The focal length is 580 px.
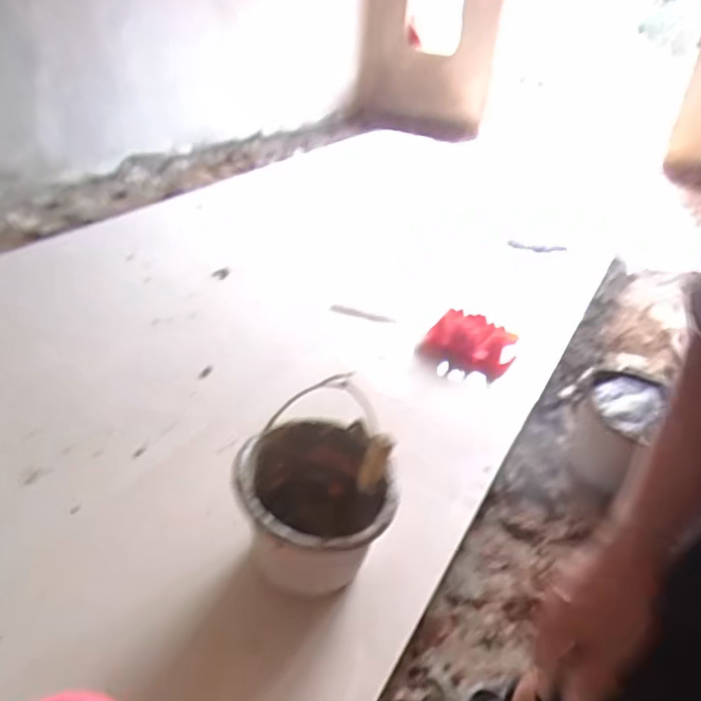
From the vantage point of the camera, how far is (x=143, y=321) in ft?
5.58

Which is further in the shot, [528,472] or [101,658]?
[528,472]

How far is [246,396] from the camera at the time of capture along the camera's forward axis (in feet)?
4.70

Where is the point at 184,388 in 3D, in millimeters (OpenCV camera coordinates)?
(-406, 93, 1408)

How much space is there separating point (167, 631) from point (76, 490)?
376 millimetres

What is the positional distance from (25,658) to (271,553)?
386mm

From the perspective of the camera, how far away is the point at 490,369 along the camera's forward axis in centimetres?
157.8

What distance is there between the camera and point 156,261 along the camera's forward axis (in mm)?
2038

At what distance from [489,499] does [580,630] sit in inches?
31.61

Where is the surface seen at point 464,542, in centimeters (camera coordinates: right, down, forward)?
(21.8, 36.9, 110.7)

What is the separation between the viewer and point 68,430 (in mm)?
1272

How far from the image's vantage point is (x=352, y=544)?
85.0 cm

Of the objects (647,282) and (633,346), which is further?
(647,282)

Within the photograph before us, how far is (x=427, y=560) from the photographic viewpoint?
1042mm

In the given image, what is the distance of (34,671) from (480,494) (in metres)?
0.82

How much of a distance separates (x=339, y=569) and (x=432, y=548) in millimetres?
199

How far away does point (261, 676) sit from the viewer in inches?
34.14

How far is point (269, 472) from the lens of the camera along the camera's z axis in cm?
106.8

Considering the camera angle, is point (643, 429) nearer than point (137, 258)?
Yes

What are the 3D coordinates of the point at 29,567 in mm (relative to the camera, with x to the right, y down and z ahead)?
(-534, 361, 959)

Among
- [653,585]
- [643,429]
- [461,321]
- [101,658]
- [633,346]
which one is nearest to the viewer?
[653,585]

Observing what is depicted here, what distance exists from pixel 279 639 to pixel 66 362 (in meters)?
0.95

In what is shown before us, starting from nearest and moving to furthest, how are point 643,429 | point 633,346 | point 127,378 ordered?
point 643,429 → point 127,378 → point 633,346
